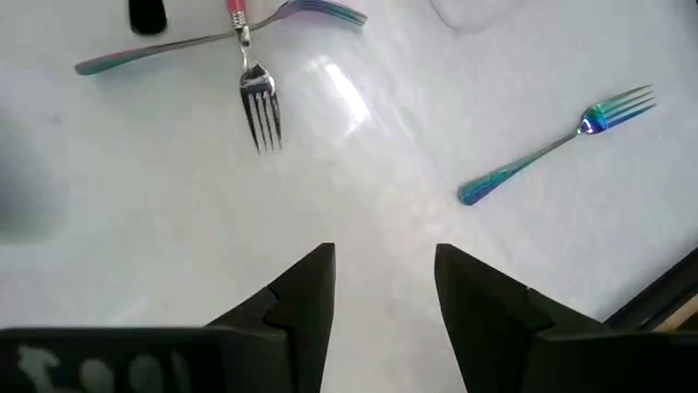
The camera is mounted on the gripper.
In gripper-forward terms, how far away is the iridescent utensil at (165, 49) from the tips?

Roughly 185mm.

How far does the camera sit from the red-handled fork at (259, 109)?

Roughly 270mm.

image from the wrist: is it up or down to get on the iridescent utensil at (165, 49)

Up.

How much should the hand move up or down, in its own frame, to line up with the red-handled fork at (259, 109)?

Up by 24mm.

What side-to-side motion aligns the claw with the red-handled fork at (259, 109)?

Left by 83mm.

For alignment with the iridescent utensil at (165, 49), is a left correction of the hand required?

Yes.

